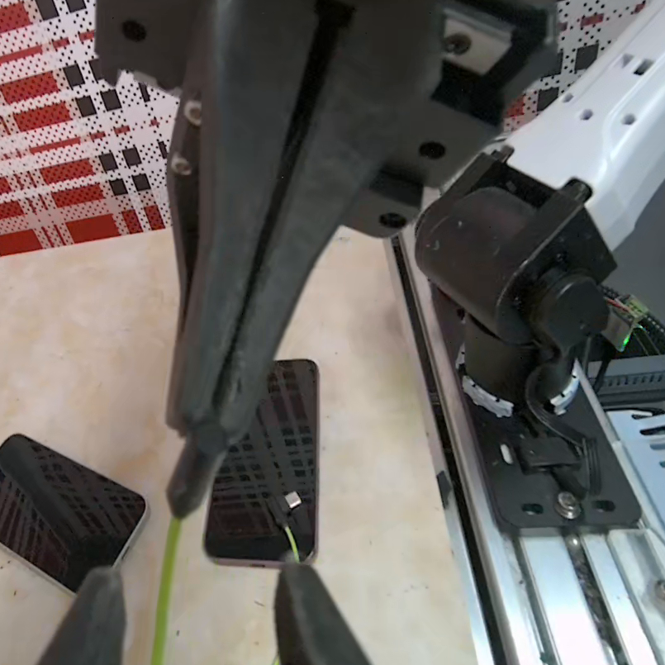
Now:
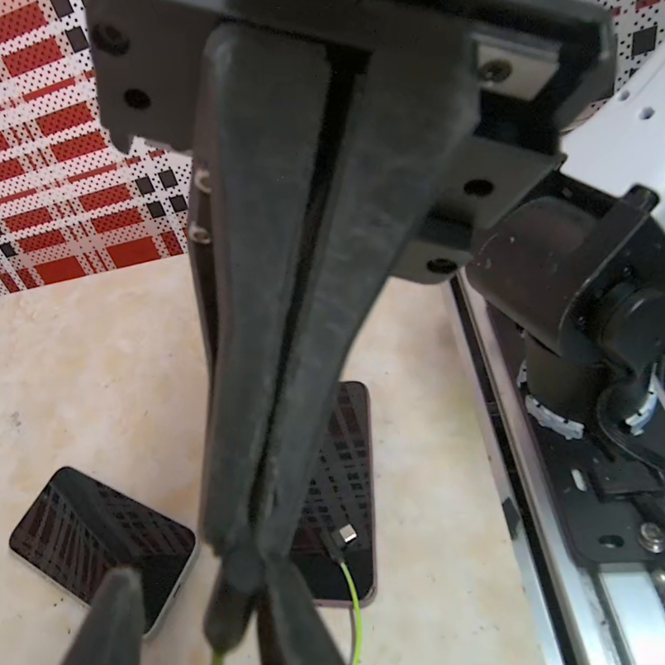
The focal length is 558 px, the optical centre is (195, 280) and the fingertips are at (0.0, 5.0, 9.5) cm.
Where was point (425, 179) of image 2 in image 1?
[390, 127]
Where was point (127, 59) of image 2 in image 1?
out of view
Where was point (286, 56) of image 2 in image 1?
[280, 2]
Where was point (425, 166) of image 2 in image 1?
[391, 115]
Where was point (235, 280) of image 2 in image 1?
[219, 195]
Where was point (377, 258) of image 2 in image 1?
[343, 190]
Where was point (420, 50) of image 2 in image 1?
[396, 14]
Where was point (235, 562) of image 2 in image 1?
[201, 434]
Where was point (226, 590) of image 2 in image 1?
[192, 455]
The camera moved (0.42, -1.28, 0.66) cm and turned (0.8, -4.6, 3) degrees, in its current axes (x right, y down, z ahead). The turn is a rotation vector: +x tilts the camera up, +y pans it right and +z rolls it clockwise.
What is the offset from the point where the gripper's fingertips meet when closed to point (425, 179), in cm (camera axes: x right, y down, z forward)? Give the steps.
Match in image 1: (390, 127)
Lens distortion: small
Corrected for the turn = (390, 127) rotated by (-0.8, 4.6, -3) degrees = (432, 119)
Disparity in y = 119 - 179 = -60 px
Pixels from centre = 119 - 280 = -161 px
Depth = (focal length * move down - pixels from centre * move ahead) / disparity = (558 * (-1.28) - (-161) * 0.66) / (-60) = (-714.24 - (-106.26)) / (-60) = -607.98 / (-60) = 10.1 cm
Right of the camera = (x - centre x) * depth / focal length = (425 - 195) * 10.1 / 558 = 4.2 cm
Down from the camera = (y - centre y) * depth / focal length = (179 - 280) * 10.1 / 558 = -1.8 cm
Offset = (right, down, depth) - fingertips = (4.2, -1.8, 10.1) - (0.0, 5.0, 9.5) = (4.2, -6.8, 0.6) cm
Between the fingers? no
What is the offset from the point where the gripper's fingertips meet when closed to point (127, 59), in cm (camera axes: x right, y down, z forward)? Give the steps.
Match in image 1: out of view, so can't triangulate
Depth by eye: about 11.4 cm
Right of the camera: about -1.4 cm
Down from the camera: about -4.2 cm
Offset = (right, down, depth) - fingertips = (-1.4, -4.2, 11.4) - (0.0, 5.0, 9.5) = (-1.4, -9.2, 1.9) cm
Between the fingers? no
